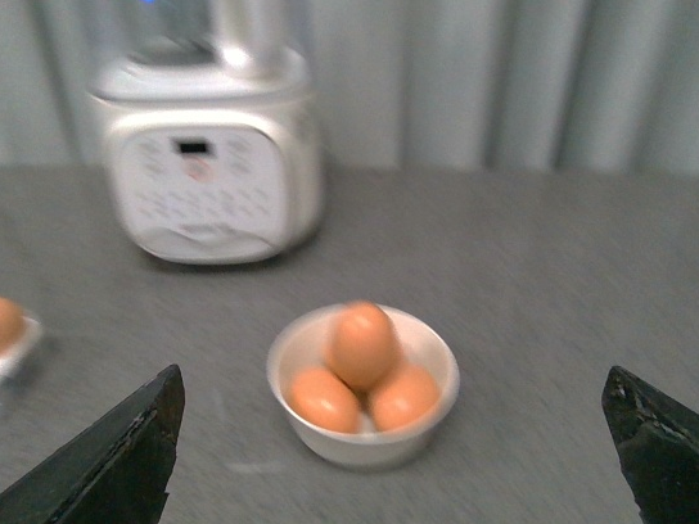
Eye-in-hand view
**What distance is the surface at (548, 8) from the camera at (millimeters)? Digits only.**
623

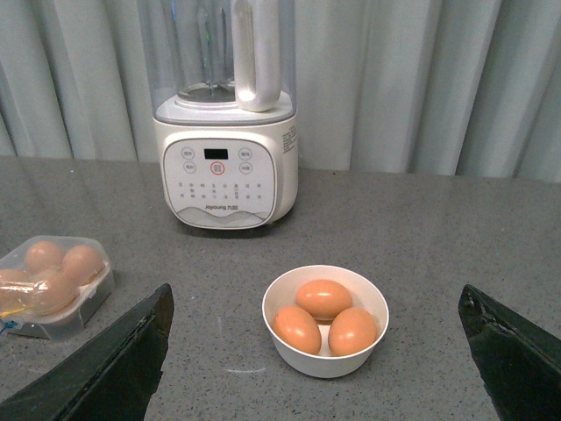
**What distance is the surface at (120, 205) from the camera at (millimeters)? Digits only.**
597

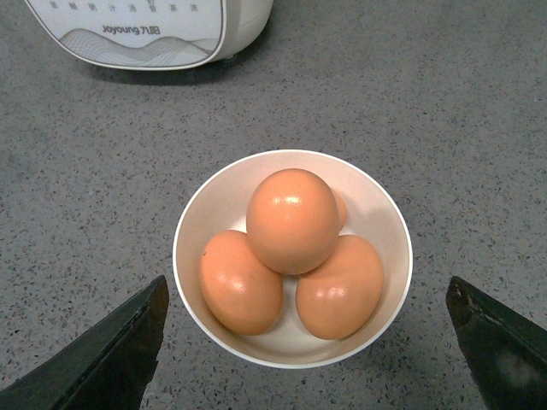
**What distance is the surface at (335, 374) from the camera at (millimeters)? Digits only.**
177

